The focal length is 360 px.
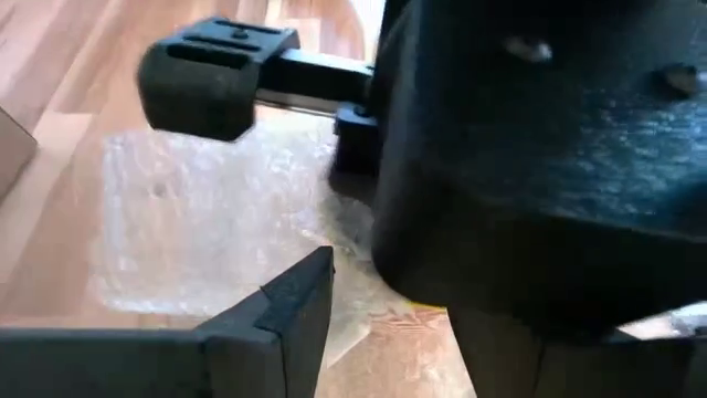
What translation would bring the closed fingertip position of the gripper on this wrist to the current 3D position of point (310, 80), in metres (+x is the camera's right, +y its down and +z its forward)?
(-0.026, -0.061, 0.013)

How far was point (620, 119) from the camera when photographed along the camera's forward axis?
0.183 feet

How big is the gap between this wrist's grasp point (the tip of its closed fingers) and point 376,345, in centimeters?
12.7

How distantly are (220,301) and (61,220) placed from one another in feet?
0.44

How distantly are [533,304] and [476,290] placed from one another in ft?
0.03

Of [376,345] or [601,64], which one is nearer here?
[601,64]

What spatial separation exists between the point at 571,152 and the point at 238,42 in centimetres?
10.6

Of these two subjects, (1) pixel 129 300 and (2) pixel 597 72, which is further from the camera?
(1) pixel 129 300

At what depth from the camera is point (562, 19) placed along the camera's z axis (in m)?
0.07

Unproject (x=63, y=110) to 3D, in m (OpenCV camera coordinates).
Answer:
(-0.251, -0.080, 0.303)

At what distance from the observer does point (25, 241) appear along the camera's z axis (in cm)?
24.1

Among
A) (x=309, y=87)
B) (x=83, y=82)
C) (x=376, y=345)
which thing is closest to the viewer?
(x=309, y=87)

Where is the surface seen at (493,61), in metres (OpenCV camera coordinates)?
(0.023, -0.024, 0.061)

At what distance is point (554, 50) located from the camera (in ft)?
0.21

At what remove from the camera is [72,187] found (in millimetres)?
264

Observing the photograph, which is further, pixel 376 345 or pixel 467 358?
pixel 376 345

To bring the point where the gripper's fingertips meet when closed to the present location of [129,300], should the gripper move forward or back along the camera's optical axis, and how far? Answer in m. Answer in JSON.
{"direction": "forward", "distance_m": 0.114}

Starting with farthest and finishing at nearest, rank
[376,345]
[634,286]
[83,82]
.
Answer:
1. [83,82]
2. [376,345]
3. [634,286]

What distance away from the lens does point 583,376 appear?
0.162 feet

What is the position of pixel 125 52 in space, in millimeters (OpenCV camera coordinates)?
(-225, -147, 344)

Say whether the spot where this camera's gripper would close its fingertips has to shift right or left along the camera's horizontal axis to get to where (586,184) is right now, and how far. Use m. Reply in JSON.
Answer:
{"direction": "right", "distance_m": 0.022}

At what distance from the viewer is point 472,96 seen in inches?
2.24

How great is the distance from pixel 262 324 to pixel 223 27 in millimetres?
116

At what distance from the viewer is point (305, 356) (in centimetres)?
7.2

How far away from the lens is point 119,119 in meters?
0.30

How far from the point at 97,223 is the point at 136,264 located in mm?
47

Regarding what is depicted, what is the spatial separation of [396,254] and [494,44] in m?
0.04
